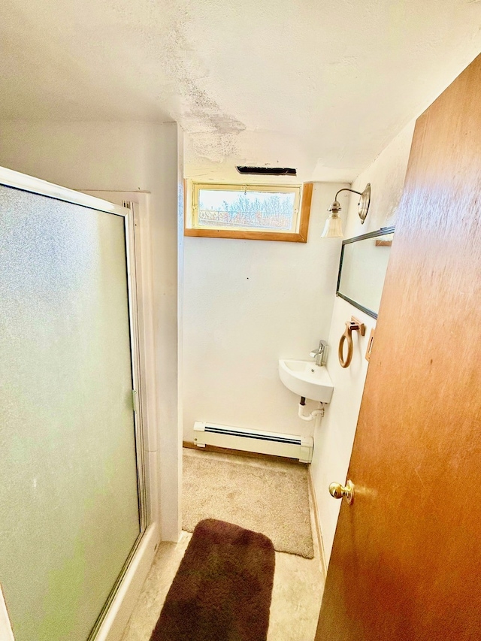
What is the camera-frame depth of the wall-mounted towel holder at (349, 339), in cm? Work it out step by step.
Edges: (363, 323), (341, 367)
True size across the view ≈ 25.8 cm
Apparent size = √((363 - 341)² + (367 - 323)²) = 49 px
Focal length ≈ 250 px
Distance from the camera = focal length × true size / apparent size = 250 × 25.8 / 49 = 131.6 cm
